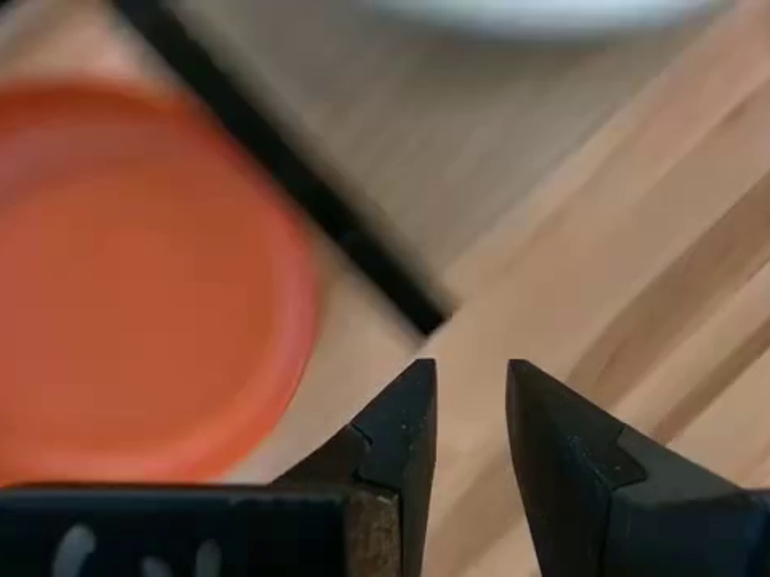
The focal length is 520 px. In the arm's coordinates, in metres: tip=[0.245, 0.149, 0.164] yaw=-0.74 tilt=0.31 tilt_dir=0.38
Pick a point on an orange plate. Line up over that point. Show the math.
Orange plate: at (90, 274)
Where the gripper would land: (404, 306)
Offset right in the image ≈ -0.155 m
Offset up in the image ≈ 0.018 m
Image right, in the arm's axes = (cos(yaw), sin(yaw)) = (cos(-0.74), sin(-0.74)) = (0.738, -0.674)
Image up, in the arm's axes = (-sin(yaw), cos(yaw)) = (0.674, 0.738)
Move = offset right × image right + offset up × image up = -0.155 × (0.738, -0.674) + 0.018 × (0.674, 0.738) = (-0.102, 0.118) m
Target = tip + move = (0.245, 0.149) + (-0.102, 0.118) = (0.143, 0.267) m
Distance to move = √((-0.102)² + 0.118²) = 0.156 m
Lined up before the move (within 0.02 m)? 0.156 ≥ 0.02, so no
